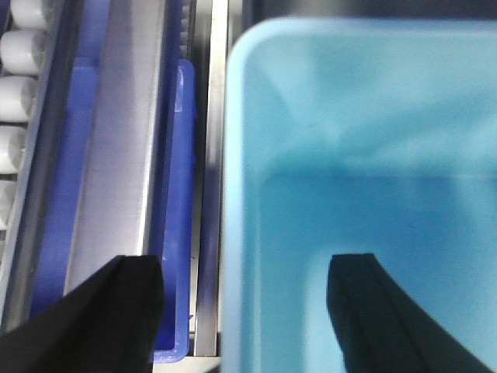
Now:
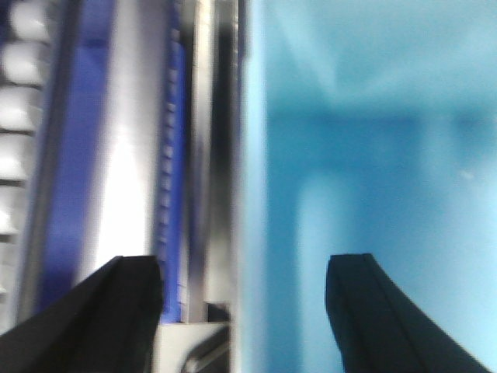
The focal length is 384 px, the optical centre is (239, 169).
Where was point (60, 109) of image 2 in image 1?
[49, 148]
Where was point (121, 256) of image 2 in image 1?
on the gripper
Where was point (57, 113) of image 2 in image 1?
[45, 152]
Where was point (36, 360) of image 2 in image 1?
on the gripper
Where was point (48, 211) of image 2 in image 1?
[31, 262]
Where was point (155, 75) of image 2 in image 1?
[146, 117]
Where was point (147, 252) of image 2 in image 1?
hidden
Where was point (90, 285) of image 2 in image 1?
on the gripper
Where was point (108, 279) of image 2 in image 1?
on the gripper
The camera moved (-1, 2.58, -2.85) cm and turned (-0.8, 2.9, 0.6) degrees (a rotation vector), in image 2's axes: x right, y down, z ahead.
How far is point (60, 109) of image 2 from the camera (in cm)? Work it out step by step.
Same point in image 1: (49, 148)
Lens distortion: small
Without the rotation = (49, 148) rotated by (0.8, -2.9, -0.6) degrees = (24, 144)
Disparity in x = 24 − 60 = -36 px
Pixels from centre = 24 − 239 = -215 px
Depth = (focal length × move right − pixels from centre × move ahead) ÷ disparity = (384 × (-1) − (-215) × (-2.85)) ÷ (-36) = (-384 − 612.75) ÷ (-36) = -996.75 ÷ (-36) = 27.7 cm
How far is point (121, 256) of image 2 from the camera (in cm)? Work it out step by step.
Same point in image 1: it moves with the camera, so can't triangulate
Depth ≈ 10.9 cm
